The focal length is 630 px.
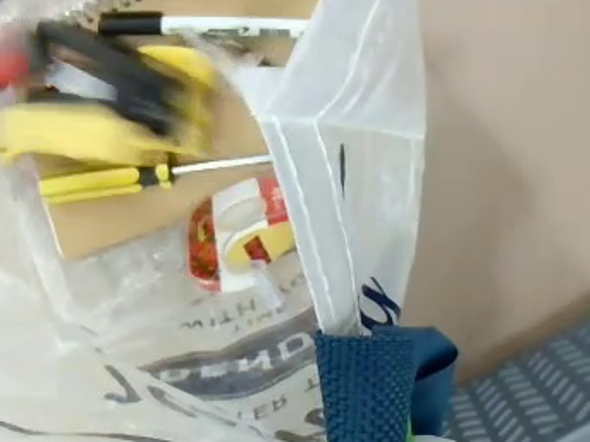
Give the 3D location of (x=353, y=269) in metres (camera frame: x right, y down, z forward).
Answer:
(0.011, 0.009, 0.120)

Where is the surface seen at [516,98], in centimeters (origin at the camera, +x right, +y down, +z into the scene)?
(12.9, -7.3, 34.7)

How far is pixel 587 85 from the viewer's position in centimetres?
34.1

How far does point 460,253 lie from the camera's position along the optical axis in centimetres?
35.9

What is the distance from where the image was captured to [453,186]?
1.169ft

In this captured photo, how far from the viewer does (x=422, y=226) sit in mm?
362

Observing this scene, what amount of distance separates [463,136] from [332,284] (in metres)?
0.259

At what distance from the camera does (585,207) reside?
13.64 inches

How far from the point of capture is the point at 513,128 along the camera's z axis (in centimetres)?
34.9

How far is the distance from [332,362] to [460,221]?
0.868ft

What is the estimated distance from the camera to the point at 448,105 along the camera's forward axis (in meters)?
0.352

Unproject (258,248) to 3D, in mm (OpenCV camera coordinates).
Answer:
(-13, 10, 231)

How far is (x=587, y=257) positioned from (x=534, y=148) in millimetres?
73

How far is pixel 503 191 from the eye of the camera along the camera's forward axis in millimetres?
353

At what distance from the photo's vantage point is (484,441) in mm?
281
